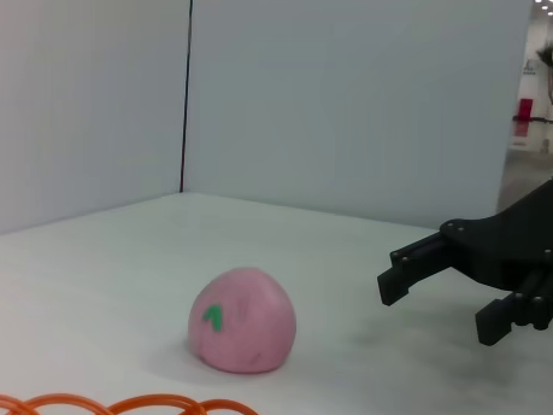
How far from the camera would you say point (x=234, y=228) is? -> 737 mm
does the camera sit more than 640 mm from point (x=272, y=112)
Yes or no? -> yes
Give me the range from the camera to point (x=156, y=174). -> 851 mm
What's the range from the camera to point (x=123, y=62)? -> 769 mm
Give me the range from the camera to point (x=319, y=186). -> 862 mm
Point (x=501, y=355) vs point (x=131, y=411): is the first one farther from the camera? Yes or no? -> yes
